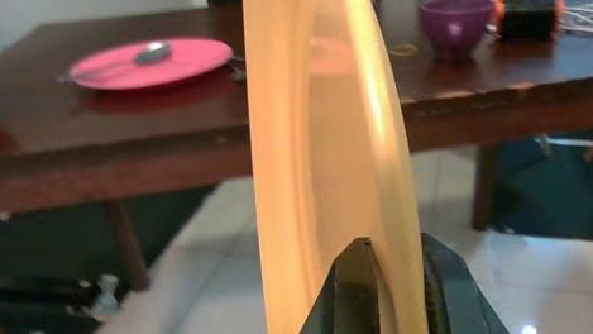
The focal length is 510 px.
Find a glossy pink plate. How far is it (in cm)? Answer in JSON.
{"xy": [106, 71], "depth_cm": 63.7}
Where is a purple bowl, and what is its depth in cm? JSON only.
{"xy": [454, 33], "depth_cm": 60.6}
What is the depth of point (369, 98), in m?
0.07
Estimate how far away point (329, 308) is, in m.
0.08
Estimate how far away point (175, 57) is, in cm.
68.1
